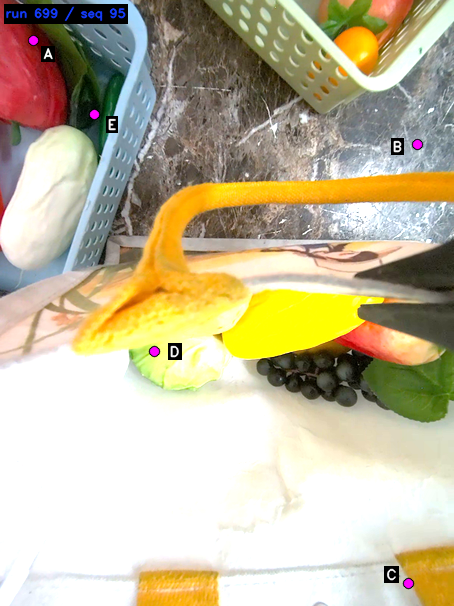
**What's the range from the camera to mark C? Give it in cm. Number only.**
14.5

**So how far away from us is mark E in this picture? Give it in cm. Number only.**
20.7

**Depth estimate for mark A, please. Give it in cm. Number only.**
16.8

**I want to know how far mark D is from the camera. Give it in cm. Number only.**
21.7

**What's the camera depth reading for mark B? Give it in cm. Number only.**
24.6

